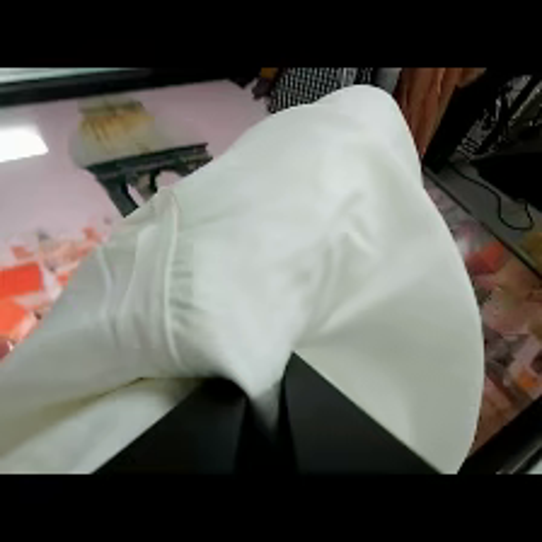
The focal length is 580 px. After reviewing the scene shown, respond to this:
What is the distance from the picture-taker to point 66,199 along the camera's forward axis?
0.75 metres

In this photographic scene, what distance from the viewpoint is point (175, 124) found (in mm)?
938

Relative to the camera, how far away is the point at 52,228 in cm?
70.2

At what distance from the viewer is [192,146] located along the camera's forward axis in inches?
35.58

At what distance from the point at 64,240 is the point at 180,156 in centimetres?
26.4

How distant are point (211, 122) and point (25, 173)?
0.34 meters

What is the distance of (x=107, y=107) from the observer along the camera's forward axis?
91.7 centimetres

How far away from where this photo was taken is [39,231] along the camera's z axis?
27.37 inches

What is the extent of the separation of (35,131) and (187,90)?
299 millimetres

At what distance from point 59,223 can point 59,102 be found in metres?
0.28

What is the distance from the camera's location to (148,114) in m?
0.94

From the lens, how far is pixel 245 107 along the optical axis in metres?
1.04

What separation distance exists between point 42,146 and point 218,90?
366 millimetres

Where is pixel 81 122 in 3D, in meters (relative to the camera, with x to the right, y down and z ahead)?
(-0.258, -0.238, 0.873)

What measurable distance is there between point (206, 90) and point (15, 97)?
12.90 inches

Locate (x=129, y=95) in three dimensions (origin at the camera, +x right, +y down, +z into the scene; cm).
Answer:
(-20.3, -30.5, 95.7)

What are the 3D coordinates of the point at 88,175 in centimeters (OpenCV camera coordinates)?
(-22.4, -14.3, 79.2)

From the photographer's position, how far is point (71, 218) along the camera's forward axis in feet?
2.37
